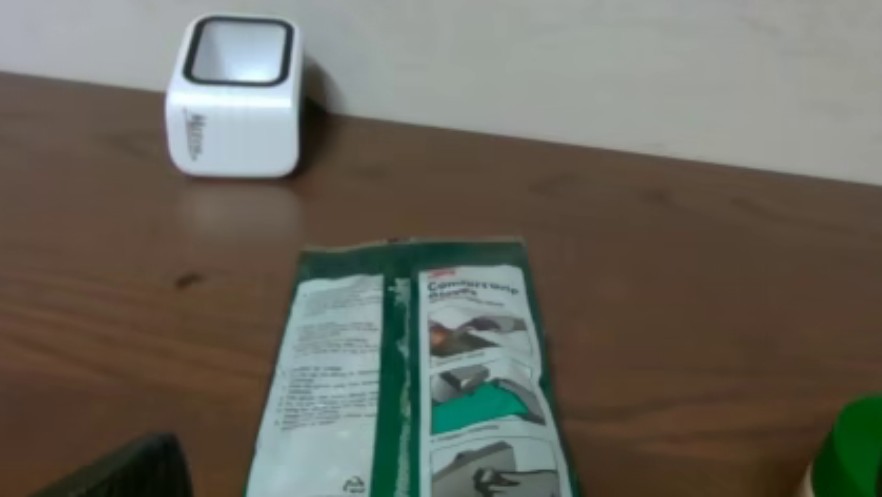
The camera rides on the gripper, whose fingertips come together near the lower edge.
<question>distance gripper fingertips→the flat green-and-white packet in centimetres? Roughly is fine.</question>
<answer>Distance from the fingertips to the flat green-and-white packet: 19 centimetres.</answer>
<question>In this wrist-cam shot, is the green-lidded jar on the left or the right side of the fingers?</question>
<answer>To bring the tool in line with the green-lidded jar, nudge it right.</answer>
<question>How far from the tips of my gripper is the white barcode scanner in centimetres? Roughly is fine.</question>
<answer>Right now, the white barcode scanner is 45 centimetres from the gripper tips.</answer>
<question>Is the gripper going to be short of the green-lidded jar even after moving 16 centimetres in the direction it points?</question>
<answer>No.</answer>
